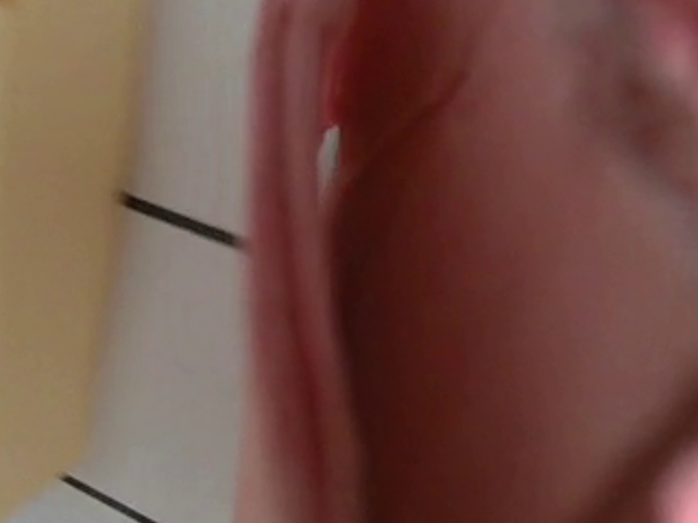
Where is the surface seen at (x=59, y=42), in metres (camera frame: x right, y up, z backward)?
(-0.059, 0.045, -0.172)

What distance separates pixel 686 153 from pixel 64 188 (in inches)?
5.00

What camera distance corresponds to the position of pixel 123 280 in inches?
8.83

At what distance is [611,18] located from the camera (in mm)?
154

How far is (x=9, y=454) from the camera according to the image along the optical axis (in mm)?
216

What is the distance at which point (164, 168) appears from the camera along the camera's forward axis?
0.681ft

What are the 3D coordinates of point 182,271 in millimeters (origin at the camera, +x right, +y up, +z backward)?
(-42, -2, -215)

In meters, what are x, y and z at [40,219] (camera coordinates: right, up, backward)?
(-0.070, 0.010, -0.189)

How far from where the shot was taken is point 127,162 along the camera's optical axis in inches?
8.23

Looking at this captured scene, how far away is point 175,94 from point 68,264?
49 mm

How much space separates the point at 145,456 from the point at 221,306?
60 millimetres

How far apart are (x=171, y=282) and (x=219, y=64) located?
0.190 ft

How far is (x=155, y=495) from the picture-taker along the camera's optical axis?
24.6 cm

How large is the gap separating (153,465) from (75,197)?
87mm

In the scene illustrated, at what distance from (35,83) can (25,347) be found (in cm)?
6.7

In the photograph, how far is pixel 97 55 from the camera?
18.4cm

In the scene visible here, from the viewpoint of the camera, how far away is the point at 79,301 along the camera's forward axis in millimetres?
216

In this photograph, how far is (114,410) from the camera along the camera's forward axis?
242mm
